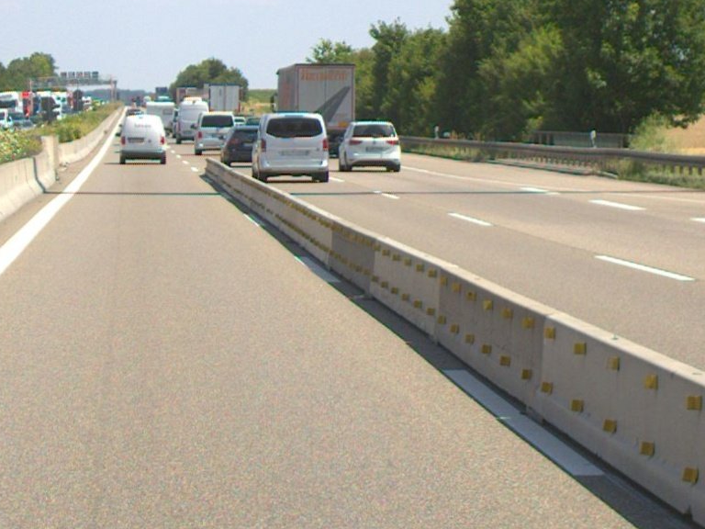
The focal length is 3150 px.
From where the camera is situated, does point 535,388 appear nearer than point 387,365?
Yes

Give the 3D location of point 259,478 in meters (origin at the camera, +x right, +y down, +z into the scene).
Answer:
(-0.41, 0.93, 13.83)

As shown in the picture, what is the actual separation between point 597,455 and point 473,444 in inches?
29.8

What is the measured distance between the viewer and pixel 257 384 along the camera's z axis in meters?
18.9

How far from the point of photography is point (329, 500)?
13017 mm

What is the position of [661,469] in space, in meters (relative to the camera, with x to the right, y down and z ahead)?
(1.29, 0.85, 13.32)

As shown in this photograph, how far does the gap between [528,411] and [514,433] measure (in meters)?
1.35

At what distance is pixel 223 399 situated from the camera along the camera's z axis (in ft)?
58.3

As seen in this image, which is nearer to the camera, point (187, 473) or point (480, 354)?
point (187, 473)

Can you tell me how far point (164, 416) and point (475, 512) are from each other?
427cm

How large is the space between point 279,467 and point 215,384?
4698 millimetres

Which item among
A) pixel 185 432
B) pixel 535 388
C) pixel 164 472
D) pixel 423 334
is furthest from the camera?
pixel 423 334

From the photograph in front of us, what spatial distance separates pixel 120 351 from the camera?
21.6 metres

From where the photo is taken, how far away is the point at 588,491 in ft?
44.3

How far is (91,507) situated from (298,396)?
5420mm

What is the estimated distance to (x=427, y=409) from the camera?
1738 centimetres

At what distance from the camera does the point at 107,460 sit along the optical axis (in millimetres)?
14564

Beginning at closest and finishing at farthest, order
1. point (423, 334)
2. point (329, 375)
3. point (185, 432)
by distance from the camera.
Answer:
point (185, 432)
point (329, 375)
point (423, 334)

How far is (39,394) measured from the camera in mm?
18168

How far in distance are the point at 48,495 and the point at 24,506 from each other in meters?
0.34

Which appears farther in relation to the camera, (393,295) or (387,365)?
(393,295)

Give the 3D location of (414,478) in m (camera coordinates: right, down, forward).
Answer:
(0.27, 0.93, 13.88)

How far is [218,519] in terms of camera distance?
12293 mm
